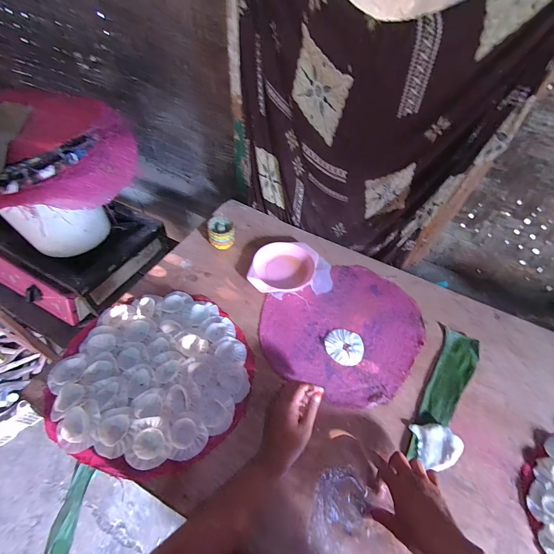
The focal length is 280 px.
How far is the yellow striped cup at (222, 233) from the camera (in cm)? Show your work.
Edges: (220, 215), (220, 250)
Actual size ≈ 8.7 cm
Size in the image = 250 - 215 = 35 px
Depth = focal length · actual size / size in the image = 280 · 8.7 / 35 = 69.6 cm
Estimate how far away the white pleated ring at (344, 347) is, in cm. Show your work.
Edges: (324, 347), (364, 347)
Actual size ≈ 8.4 cm
Size in the image = 364 - 324 = 40 px
Depth = focal length · actual size / size in the image = 280 · 8.4 / 40 = 58.8 cm
